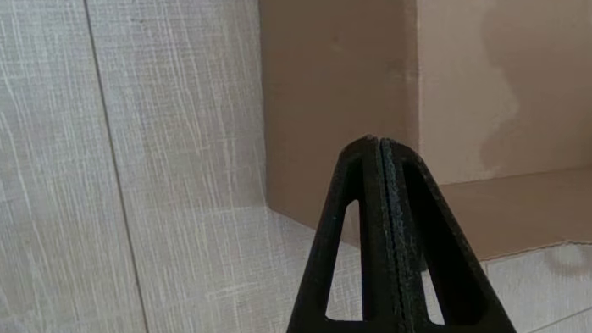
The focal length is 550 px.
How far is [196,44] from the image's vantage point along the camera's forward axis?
0.246 meters

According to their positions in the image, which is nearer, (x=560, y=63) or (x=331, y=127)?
(x=331, y=127)

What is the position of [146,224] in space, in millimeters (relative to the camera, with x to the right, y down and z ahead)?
(-66, 26, 247)

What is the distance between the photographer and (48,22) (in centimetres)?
22.4

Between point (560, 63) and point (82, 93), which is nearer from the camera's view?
point (82, 93)

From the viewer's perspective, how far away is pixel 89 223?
0.782ft

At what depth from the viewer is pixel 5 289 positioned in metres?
0.229

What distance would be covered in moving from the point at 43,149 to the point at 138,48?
0.056 metres

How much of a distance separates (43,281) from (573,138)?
29.3cm

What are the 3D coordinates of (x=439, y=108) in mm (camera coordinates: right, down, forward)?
(76, -31, 288)

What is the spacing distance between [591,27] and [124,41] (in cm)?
25.8

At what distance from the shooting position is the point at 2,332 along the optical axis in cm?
23.1

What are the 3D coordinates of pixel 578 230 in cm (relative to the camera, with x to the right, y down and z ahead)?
(10.9, 2.5, 20.6)

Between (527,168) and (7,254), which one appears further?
(527,168)

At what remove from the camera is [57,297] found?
0.777ft

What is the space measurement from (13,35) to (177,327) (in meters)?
0.141

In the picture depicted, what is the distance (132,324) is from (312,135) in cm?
11.9

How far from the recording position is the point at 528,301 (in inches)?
12.31

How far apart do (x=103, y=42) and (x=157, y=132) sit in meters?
0.042

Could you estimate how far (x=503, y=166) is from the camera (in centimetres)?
30.6

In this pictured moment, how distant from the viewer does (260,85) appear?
259mm
